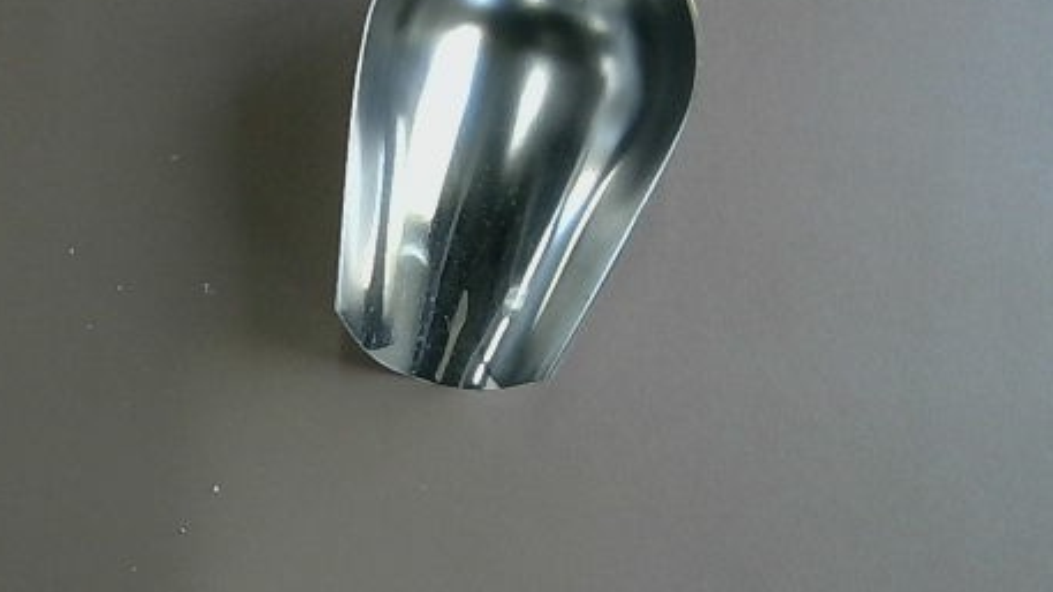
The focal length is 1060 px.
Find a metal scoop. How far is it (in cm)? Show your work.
Location: (528, 44)
Edges: (362, 46), (689, 96)
Size in the image = √((689 - 362)² + (96 - 46)²) = 331 px
Real size ≈ 9.6 cm
Depth = focal length × real size / size in the image = 1060 × 9.6 / 331 = 30.7 cm
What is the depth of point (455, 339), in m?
0.332
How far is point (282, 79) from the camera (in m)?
0.340
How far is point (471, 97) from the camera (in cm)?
32.9
